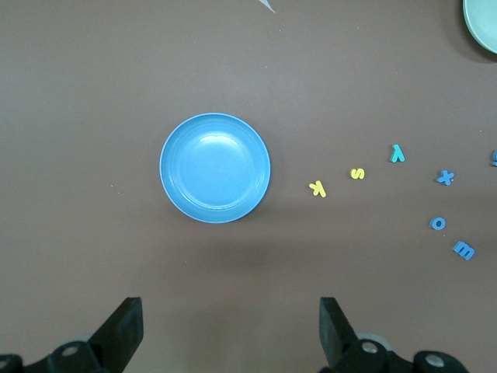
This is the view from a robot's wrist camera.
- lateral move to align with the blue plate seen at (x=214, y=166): 5.7 centimeters to the left
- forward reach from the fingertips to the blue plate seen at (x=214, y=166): 39.6 centimeters
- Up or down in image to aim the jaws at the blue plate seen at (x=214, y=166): up
